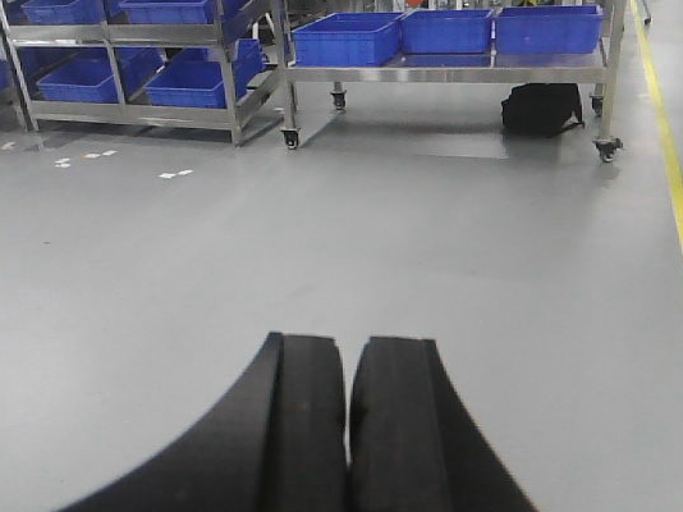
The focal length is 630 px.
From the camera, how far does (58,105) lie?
3.340 metres

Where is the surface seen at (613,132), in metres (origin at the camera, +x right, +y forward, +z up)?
(1.244, 2.940, 0.566)

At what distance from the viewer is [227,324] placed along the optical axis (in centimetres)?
172.5

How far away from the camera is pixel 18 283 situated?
1996mm

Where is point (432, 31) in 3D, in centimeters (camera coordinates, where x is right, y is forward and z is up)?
(42.7, 296.3, 104.8)

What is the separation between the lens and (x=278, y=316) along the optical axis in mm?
1746

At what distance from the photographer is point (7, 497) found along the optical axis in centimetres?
121.7

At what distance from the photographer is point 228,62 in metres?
2.916

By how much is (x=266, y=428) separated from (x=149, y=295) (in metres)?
1.885

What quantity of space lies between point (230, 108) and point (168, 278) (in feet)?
4.236

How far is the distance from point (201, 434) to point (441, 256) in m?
1.949

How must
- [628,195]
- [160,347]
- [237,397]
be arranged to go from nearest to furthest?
[237,397] → [160,347] → [628,195]

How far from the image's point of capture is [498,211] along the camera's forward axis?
2275 mm

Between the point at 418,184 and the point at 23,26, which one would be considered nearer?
the point at 418,184

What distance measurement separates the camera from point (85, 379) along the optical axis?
1550 mm

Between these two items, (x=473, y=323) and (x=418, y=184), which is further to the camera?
(x=418, y=184)

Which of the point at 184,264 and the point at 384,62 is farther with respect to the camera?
the point at 384,62

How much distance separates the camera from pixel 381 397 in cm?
9.6

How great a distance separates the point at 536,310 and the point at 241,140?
1.833 metres

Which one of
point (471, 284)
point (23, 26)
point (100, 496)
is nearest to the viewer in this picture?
point (100, 496)

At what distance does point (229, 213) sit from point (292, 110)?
32.00 inches

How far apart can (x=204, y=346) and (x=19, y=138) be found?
2.344 m

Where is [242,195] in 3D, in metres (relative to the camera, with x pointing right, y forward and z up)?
(-0.393, 2.522, 0.242)
